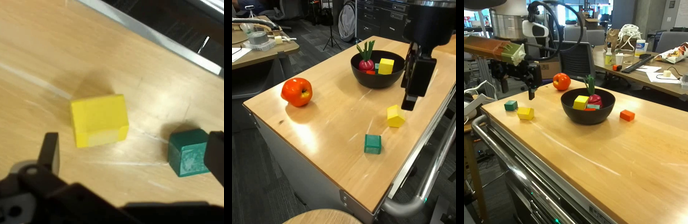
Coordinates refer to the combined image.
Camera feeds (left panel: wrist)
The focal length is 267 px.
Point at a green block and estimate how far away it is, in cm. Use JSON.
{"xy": [188, 152], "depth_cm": 23.3}
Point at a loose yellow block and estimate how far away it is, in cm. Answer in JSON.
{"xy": [99, 120], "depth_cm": 19.4}
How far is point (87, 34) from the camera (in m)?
0.20
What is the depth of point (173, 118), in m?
0.24
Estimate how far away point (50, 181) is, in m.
0.10
